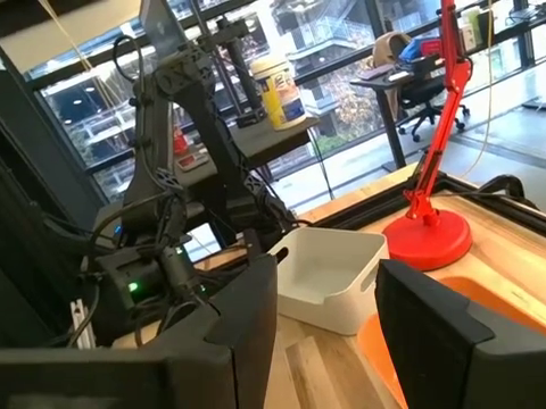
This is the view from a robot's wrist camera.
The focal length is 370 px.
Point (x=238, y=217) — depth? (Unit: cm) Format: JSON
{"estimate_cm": 69.6}
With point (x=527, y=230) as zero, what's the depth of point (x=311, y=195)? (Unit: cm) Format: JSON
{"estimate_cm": 277.9}
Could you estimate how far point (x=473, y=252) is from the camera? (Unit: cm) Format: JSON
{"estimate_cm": 54.0}
